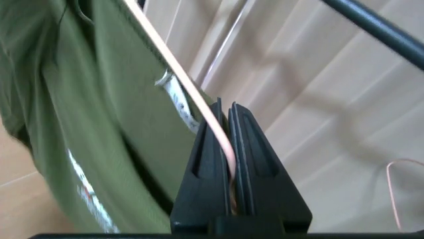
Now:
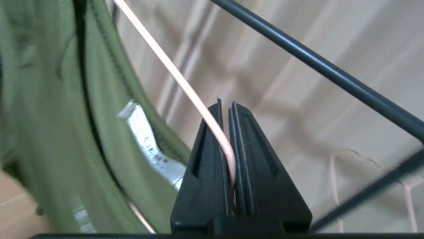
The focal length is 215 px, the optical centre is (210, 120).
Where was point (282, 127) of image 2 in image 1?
[326, 125]
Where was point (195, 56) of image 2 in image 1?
[231, 37]
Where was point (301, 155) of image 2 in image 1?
[345, 158]
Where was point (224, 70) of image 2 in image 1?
[262, 55]
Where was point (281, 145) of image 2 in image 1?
[321, 144]
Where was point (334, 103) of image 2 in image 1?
[399, 102]
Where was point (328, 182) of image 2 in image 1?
[374, 191]
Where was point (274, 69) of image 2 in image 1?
[327, 57]
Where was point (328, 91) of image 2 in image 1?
[395, 87]
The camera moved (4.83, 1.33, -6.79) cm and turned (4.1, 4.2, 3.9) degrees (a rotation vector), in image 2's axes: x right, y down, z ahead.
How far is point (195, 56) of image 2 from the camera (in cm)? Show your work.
Match in image 1: (231, 37)
Lens distortion: small
With the camera's turn undone = (231, 37) rotated by (-4.1, -4.2, -3.9) degrees = (210, 54)
Disparity in x = 210 - 195 = 15 px
Pixels from centre = 210 - 210 = 0 px
Depth = (focal length · move right - pixels from centre · move ahead) / disparity = (215 · 4.83 - 0 · (-6.79)) / 15 = (1038.45 - 0) / 15 = 1038.45 / 15 = 69.2 cm
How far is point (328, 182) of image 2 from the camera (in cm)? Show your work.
Match in image 1: (374, 191)
Lens distortion: small
With the camera's turn undone = (374, 191) rotated by (-4.1, -4.2, -3.9) degrees = (359, 194)
Disparity in x = 359 - 328 = 31 px
Pixels from centre = 359 - 210 = 149 px
Depth = (focal length · move right - pixels from centre · move ahead) / disparity = (215 · 4.83 - 149 · (-6.79)) / 31 = (1038.45 - (-1011.71)) / 31 = 2050.16 / 31 = 66.1 cm
